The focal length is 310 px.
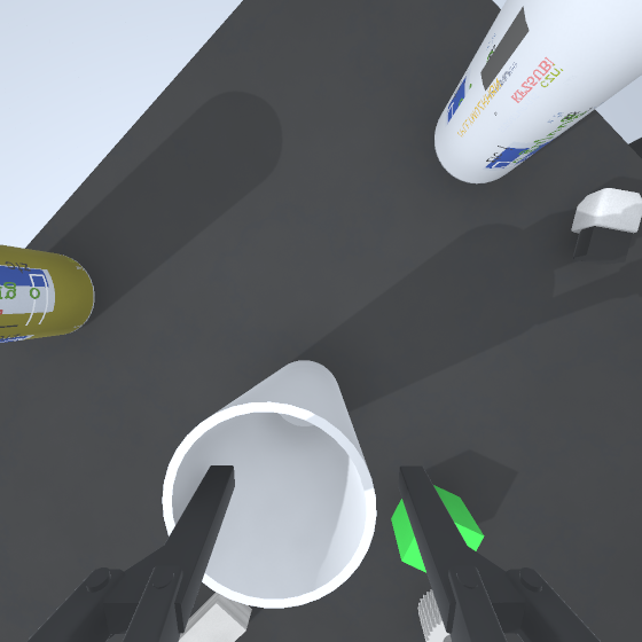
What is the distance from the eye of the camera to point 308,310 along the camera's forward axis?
0.658 ft

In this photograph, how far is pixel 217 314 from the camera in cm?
20.4

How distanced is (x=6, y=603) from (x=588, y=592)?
0.408 meters

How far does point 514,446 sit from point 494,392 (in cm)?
3.8

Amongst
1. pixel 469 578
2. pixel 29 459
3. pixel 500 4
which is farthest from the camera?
pixel 500 4

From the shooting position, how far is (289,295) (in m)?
0.200

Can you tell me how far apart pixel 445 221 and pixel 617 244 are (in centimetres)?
9.1

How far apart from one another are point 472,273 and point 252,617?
0.913ft

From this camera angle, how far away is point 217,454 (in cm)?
12.5

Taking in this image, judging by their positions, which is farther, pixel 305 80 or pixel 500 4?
pixel 500 4

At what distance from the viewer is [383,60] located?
0.187m

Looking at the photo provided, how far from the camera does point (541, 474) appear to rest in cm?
20.1

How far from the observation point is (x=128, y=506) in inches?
8.53

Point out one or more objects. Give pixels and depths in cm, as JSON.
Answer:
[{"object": "block", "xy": [217, 621], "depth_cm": 20.4}, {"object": "can", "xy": [537, 81], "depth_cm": 10.6}, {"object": "plug", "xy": [607, 225], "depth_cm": 16.9}, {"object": "cup", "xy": [281, 490], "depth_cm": 14.3}]

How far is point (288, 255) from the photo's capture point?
0.651ft

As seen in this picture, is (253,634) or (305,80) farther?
(253,634)

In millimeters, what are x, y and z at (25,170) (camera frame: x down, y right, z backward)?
(-490, -960, -1011)

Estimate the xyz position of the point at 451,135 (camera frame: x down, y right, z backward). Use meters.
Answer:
(-0.097, 0.068, -0.163)
